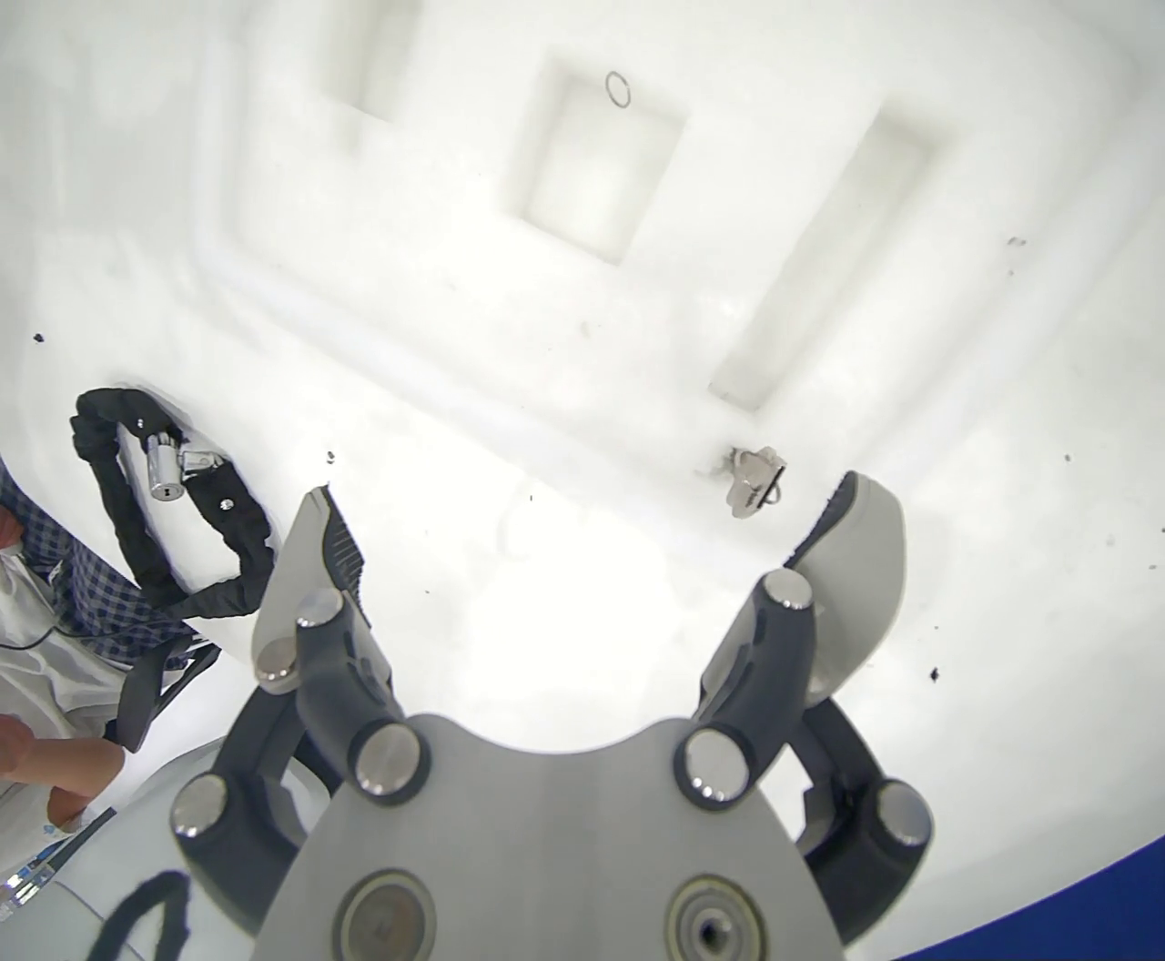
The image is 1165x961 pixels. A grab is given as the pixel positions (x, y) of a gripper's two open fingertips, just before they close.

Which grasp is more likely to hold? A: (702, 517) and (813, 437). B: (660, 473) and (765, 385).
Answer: A

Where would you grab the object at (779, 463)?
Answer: [[733, 525], [773, 427]]

